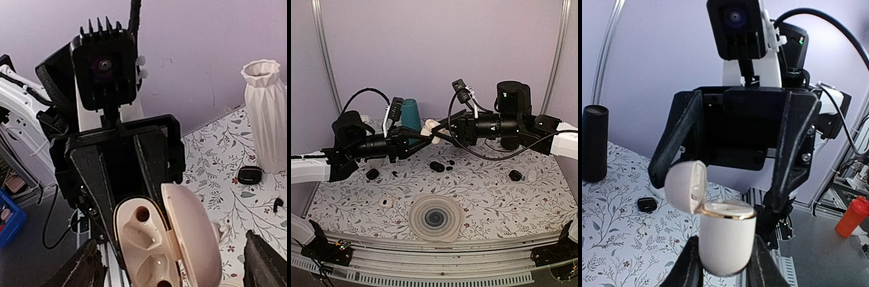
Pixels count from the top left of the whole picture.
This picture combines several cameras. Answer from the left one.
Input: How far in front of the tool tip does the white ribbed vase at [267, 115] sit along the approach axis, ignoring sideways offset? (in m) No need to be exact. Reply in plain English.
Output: Measured along the approach axis, the fingertips are short of the white ribbed vase at [267, 115] by 0.31 metres.
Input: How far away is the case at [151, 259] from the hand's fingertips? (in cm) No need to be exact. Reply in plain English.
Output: Right now, the case at [151, 259] is 1 centimetre from the gripper tips.
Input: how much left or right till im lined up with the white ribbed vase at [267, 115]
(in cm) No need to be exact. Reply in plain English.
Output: The horizontal offset in the image from the tool tip to the white ribbed vase at [267, 115] is 17 centimetres right.
